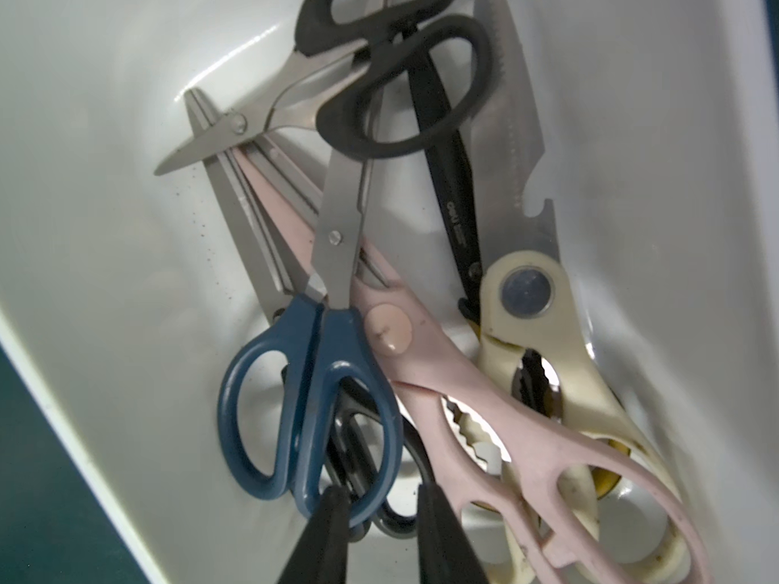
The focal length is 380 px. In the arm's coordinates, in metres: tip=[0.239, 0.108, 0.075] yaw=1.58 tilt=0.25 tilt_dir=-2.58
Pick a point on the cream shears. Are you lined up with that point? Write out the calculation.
Cream shears: at (541, 346)
Where the gripper would land: (379, 447)
Offset right in the image: about 0.048 m
Offset up in the image: about 0.030 m
Image right, in the arm's axes = (cos(yaw), sin(yaw)) = (cos(1.58), sin(1.58)) = (-0.009, 1.000)
Image up, in the arm's axes = (-sin(yaw), cos(yaw)) = (-1.000, -0.009)
Move = offset right * image right + offset up * image up = 0.048 * (-0.009, 1.000) + 0.030 * (-1.000, -0.009) = (-0.030, 0.048) m
Goal = tip + move = (0.239, 0.108) + (-0.030, 0.048) = (0.209, 0.156) m
Length of the move = sqrt((-0.030)^2 + 0.048^2) = 0.057 m
Lined up (within 0.02 m)? 0.057 >= 0.02, so no
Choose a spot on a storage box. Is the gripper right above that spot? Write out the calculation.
Storage box: at (21, 199)
Where the gripper would land: (379, 447)
Offset right in the image: about -0.089 m
Offset up in the image: about 0.071 m
Image right, in the arm's axes = (cos(yaw), sin(yaw)) = (cos(1.58), sin(1.58)) = (-0.009, 1.000)
Image up, in the arm's axes = (-sin(yaw), cos(yaw)) = (-1.000, -0.009)
Move = offset right * image right + offset up * image up = -0.089 * (-0.009, 1.000) + 0.071 * (-1.000, -0.009) = (-0.070, -0.090) m
Goal = tip + move = (0.239, 0.108) + (-0.070, -0.090) = (0.169, 0.018) m
Length of the move = sqrt((-0.070)^2 + (-0.090)^2) = 0.114 m
Lined up (within 0.02 m)? 0.114 >= 0.02, so no
